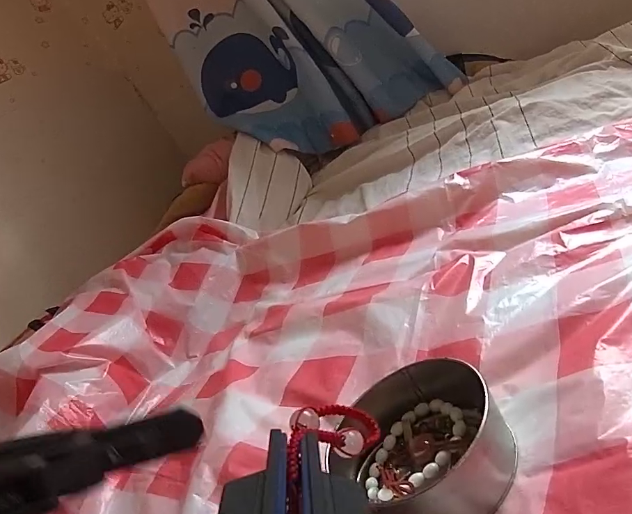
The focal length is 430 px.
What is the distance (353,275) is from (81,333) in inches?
14.30

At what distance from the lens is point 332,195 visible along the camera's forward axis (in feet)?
2.68

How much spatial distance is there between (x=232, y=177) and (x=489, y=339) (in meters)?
0.62

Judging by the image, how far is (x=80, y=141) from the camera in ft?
3.50

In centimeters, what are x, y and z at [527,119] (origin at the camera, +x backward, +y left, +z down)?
(-58.0, -31.9, -22.3)

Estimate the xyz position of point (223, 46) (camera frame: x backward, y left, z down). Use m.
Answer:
(-0.933, 0.209, -0.517)

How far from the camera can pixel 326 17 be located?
2.767 feet

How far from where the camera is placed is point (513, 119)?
60.1 centimetres

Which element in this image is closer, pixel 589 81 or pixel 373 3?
pixel 589 81

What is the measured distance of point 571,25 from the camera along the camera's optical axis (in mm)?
735

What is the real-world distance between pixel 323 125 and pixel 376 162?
0.714 ft

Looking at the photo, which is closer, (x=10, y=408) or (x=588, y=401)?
(x=588, y=401)

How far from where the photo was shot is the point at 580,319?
237 millimetres

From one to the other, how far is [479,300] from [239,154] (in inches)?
25.70

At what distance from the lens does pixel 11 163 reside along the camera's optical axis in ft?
2.88

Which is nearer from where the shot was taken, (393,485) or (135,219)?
(393,485)

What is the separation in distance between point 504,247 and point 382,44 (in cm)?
68.8

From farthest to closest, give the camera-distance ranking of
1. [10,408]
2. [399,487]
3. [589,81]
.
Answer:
1. [589,81]
2. [10,408]
3. [399,487]

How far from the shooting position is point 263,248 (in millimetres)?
645

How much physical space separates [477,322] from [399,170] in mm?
482

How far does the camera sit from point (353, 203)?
738mm

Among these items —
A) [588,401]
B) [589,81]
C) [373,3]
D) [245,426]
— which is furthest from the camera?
[373,3]

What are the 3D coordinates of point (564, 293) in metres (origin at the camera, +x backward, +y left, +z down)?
(-0.267, -0.175, 0.018)
